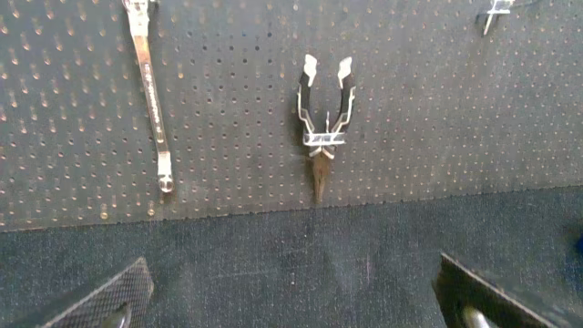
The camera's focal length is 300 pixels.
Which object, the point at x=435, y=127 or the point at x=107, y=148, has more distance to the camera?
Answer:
point at x=435, y=127
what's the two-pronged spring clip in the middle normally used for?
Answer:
It grips a tool or similar item to hold it in place.
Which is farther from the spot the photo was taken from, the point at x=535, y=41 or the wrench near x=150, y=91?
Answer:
point at x=535, y=41
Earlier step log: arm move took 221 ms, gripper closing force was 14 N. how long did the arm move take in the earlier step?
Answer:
221 ms
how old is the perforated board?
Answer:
Can't tell its age from the photo.
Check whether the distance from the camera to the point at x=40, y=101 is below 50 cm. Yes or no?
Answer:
Yes
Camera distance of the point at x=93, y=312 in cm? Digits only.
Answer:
7.5
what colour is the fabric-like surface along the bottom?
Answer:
dark grey, slightly bluish
